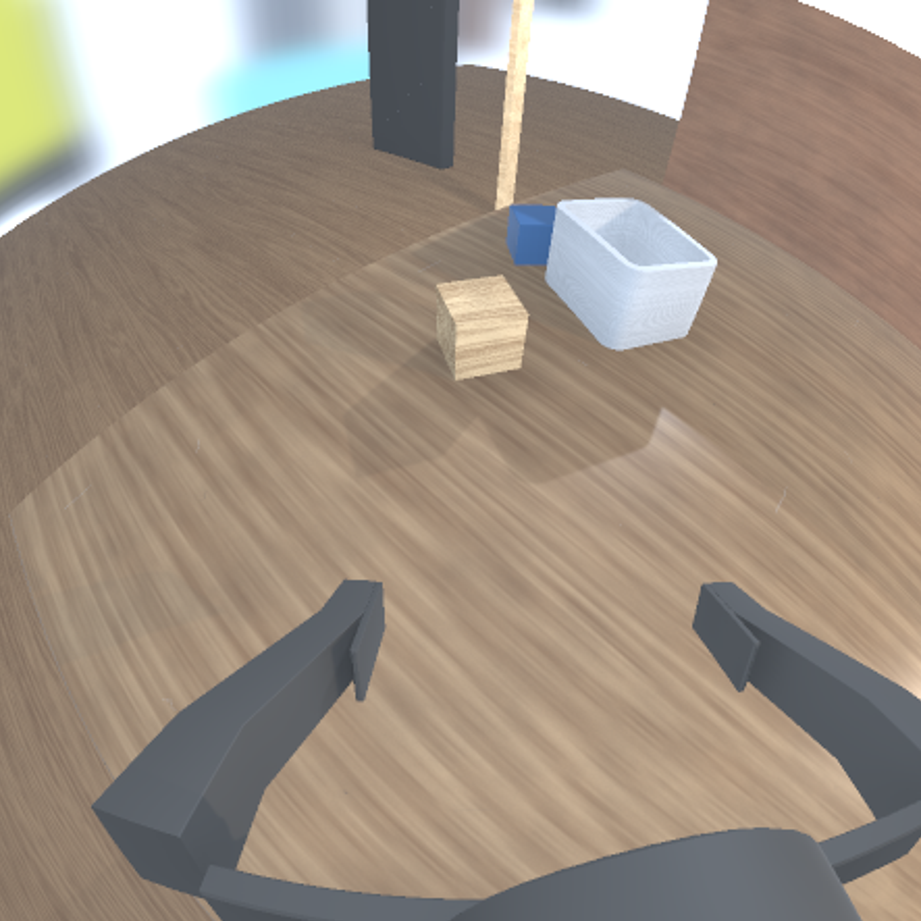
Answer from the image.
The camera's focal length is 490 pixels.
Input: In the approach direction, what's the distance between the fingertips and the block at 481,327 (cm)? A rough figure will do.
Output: 17
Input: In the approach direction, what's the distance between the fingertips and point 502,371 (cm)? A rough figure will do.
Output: 20
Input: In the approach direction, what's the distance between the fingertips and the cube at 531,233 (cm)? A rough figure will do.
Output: 29
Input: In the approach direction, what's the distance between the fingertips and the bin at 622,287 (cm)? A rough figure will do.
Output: 20
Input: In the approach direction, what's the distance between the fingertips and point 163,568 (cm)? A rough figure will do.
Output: 9
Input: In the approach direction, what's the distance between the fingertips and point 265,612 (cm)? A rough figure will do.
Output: 7
